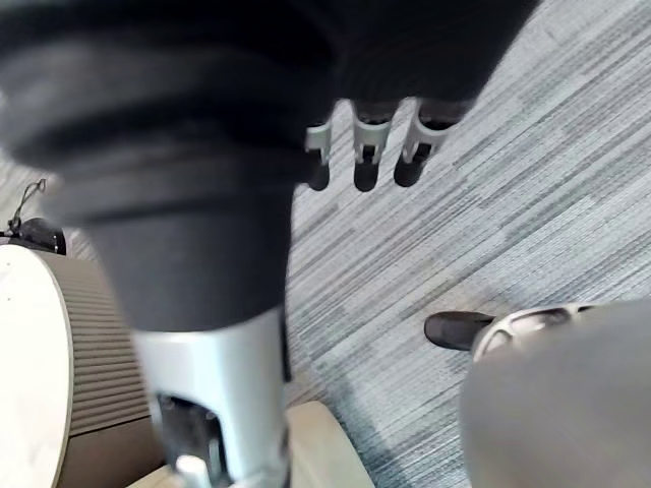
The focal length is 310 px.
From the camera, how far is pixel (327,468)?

0.398 metres

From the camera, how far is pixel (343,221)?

0.634 metres

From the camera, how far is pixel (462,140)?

0.576 metres

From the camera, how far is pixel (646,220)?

0.454 metres

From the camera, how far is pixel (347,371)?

0.570 metres

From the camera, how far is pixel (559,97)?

0.529 metres

